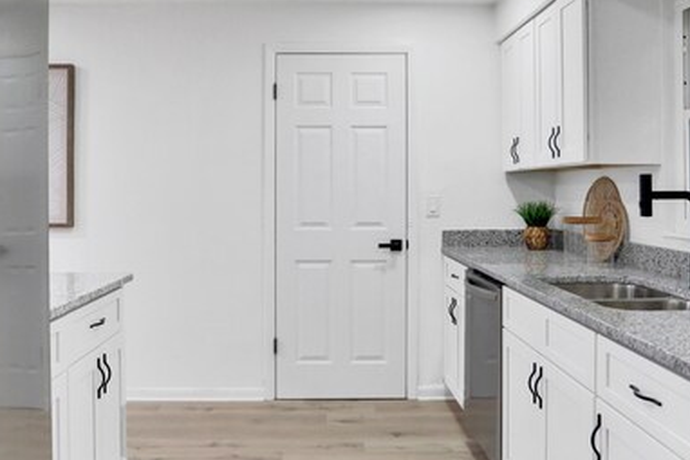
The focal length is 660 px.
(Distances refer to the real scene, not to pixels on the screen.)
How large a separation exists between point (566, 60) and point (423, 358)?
1.99 meters

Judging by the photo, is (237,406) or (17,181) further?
(237,406)

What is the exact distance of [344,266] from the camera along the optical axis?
407cm

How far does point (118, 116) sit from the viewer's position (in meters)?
3.98

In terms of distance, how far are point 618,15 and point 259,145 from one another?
2124 mm

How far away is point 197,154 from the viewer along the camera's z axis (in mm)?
4018

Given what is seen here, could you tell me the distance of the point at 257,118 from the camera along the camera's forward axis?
4012mm

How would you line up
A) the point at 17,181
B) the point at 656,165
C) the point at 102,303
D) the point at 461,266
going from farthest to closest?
1. the point at 461,266
2. the point at 656,165
3. the point at 102,303
4. the point at 17,181

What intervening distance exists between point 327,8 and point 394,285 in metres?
1.77

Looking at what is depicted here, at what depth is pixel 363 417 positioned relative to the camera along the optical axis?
3.77 m

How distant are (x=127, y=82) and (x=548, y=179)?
268cm

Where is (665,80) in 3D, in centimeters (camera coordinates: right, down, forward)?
(141, -66, 289)

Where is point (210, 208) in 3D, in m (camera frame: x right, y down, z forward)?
(-0.84, -0.14, 4.04)

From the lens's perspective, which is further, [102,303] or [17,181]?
[102,303]

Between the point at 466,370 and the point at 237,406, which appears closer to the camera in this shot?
the point at 466,370

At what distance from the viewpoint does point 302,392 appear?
4081 millimetres

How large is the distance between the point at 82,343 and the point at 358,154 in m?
2.27

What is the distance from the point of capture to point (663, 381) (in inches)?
58.9

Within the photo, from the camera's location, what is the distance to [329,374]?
408cm

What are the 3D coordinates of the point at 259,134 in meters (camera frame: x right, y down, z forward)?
(-0.53, -0.59, 4.01)

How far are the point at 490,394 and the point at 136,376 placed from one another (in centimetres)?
225

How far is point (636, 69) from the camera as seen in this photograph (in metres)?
2.88

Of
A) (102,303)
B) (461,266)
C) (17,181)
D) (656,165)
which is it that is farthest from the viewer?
(461,266)
